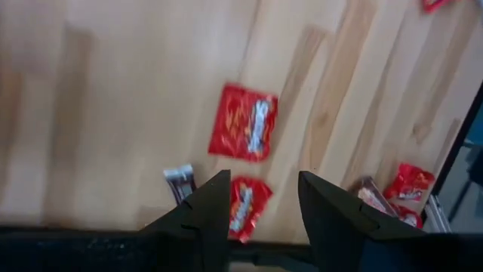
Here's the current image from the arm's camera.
Q: Were this image turned on its side clockwise, would the red candy wrapper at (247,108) be shown above or below the red candy packet at (415,180)?
A: above
Q: If the red candy wrapper drifted to the right in the image, would it gain clearance from the red candy packet at (415,180)?
A: no
Q: If you index the photo as a matrix with rows counted from the top, does the red candy wrapper sit in an earlier row than the red candy packet at (415,180)?
A: yes
